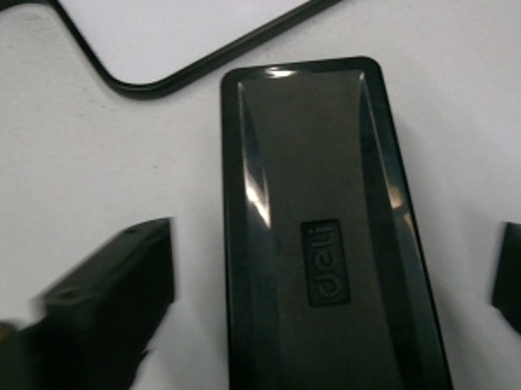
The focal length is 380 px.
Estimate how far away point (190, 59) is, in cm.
14.5
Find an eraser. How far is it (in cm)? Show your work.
Pixel: (318, 241)
Edge pixels: (227, 242), (418, 235)
Apparent span = sqrt((418 - 227)^2 + (242 - 235)^2) = 191 px
Actual span ≈ 4.8 cm
Distance from the camera = focal length * actual span / apparent span = 380 * 4.8 / 191 = 9.5 cm
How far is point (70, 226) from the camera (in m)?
0.125
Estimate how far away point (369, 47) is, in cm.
15.0
